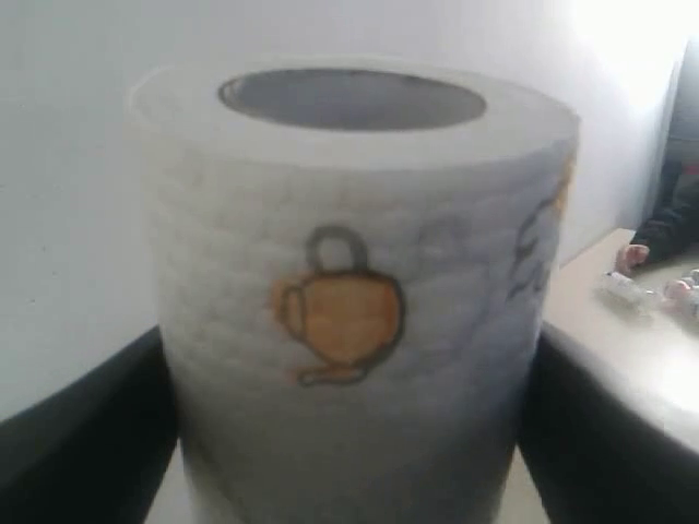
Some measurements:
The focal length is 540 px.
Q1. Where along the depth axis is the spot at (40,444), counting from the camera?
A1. about 6.8 cm

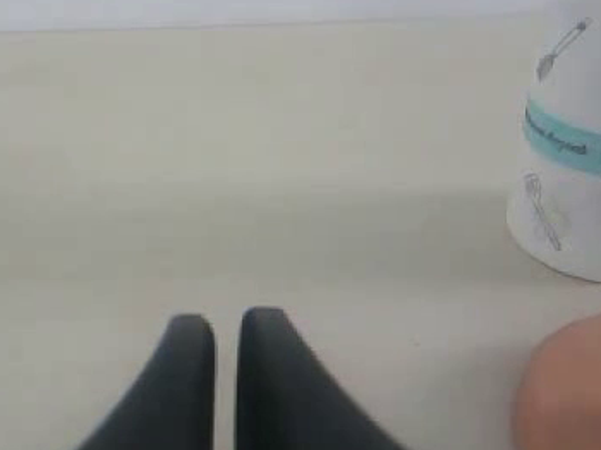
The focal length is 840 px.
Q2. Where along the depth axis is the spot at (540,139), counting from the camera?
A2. about 41.6 cm

